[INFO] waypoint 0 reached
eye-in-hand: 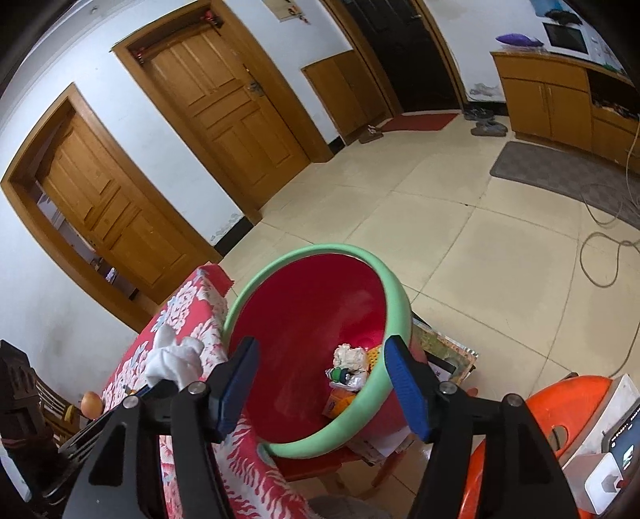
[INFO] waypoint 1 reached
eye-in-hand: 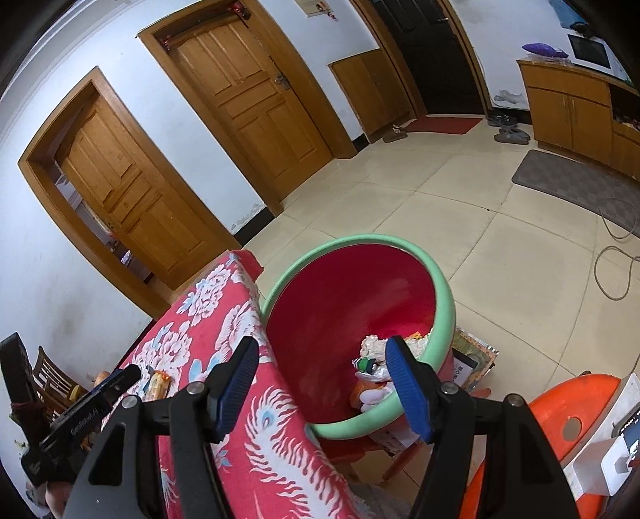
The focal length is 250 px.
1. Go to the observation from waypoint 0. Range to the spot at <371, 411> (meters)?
Estimated at 0.15 m.
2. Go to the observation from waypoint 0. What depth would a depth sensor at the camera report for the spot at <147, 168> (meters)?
1.26 m or so.
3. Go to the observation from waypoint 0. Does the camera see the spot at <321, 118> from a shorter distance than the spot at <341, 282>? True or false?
False
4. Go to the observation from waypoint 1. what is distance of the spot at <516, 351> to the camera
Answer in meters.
0.51 m.
